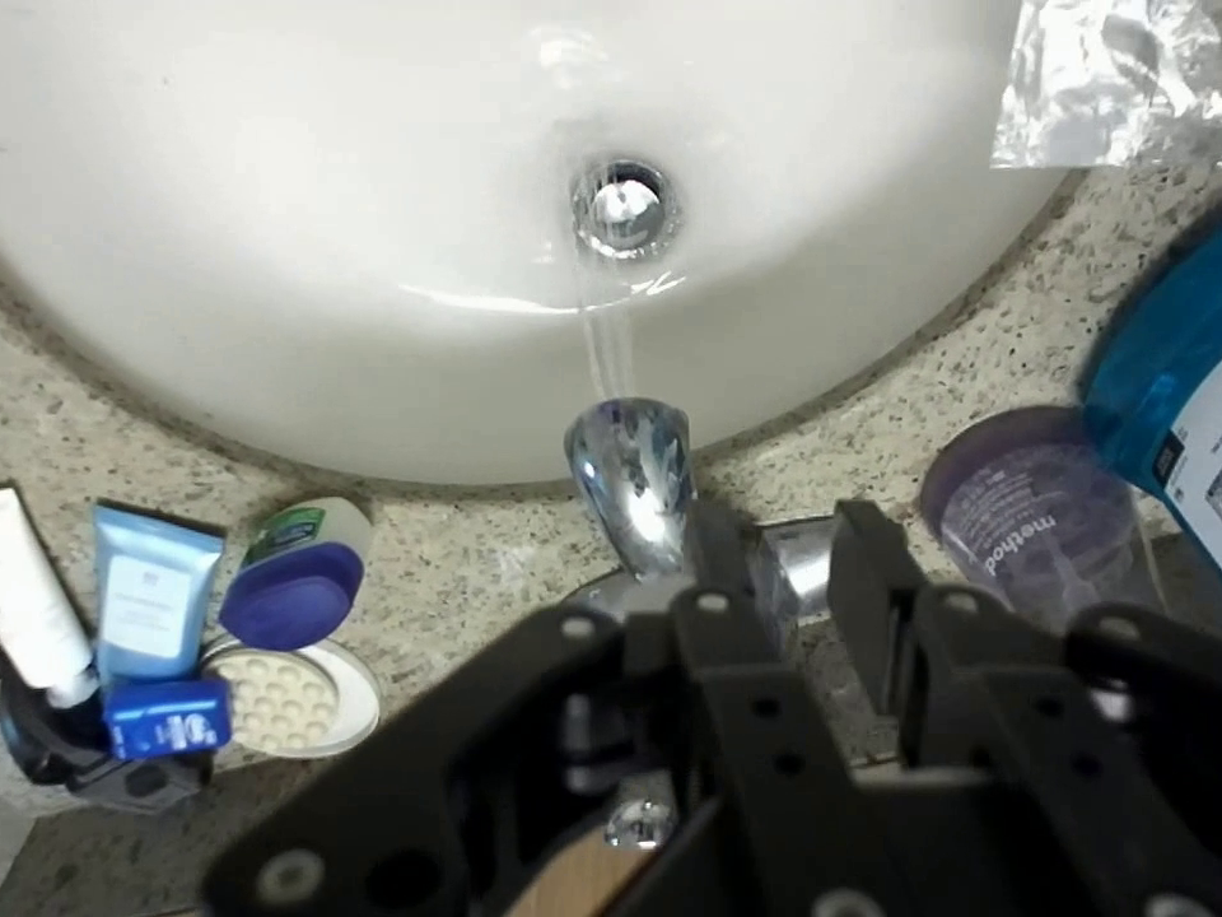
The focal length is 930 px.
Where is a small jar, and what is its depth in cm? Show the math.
Position in the image: (288, 603)
Edges: (264, 649), (339, 498)
Size in pixels = √((339 − 264)² + (649 − 498)²) = 169 px
True size ≈ 6.4 cm
Depth = focal length × true size ÷ size in pixels = 930 × 6.4 ÷ 169 = 35.2 cm
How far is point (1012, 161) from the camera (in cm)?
30.5
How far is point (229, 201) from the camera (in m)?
0.39
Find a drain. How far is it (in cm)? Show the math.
Position in the image: (628, 214)
Edges: (574, 217), (676, 202)
Size in pixels = √((676 − 574)² + (217 − 202)²) = 103 px
True size ≈ 4.9 cm
Depth = focal length × true size ÷ size in pixels = 930 × 4.9 ÷ 103 = 44.2 cm
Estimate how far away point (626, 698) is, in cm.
11.8
